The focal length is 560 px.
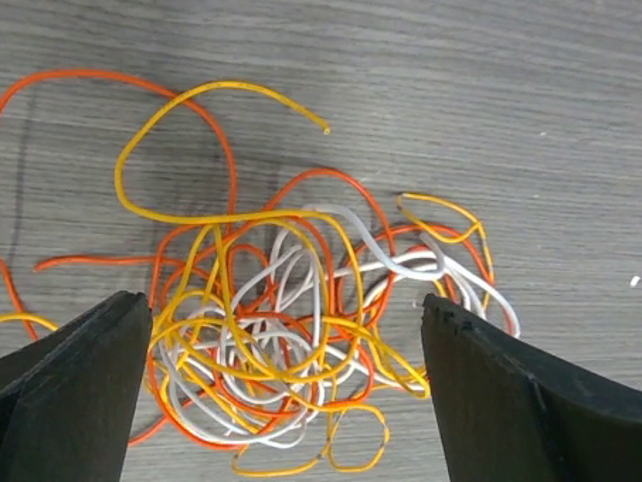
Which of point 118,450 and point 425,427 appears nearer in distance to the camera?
point 118,450

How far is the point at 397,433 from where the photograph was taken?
0.257 m

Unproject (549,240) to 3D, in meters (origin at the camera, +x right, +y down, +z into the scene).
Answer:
(0.098, 0.000, 0.243)

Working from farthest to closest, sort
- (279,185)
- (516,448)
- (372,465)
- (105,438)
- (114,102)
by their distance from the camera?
(372,465) > (279,185) > (114,102) > (105,438) > (516,448)

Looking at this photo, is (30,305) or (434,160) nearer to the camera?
(30,305)

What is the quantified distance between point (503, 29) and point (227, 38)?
0.330 feet

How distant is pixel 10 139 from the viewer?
0.552 feet

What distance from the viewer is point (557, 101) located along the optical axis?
22.1 cm

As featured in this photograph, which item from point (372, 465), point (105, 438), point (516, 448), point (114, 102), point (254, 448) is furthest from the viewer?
point (372, 465)

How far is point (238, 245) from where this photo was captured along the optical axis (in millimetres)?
199

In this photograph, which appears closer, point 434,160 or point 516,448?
point 516,448

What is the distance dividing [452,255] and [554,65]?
8.3cm

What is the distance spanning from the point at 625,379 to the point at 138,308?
258 millimetres

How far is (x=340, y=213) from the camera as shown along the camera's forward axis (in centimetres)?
20.6

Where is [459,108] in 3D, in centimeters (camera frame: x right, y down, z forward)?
(5.2, -4.9, 20.9)

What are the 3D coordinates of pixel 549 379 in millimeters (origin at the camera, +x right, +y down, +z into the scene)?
(36, 22, 90)

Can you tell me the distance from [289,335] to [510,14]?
0.140 meters

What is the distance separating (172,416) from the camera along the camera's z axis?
0.215 meters

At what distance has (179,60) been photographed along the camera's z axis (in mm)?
175

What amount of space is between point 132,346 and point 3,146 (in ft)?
0.277

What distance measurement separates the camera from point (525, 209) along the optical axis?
0.234 metres

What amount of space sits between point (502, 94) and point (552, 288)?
0.094 meters

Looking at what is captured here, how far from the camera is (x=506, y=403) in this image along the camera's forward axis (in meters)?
0.094
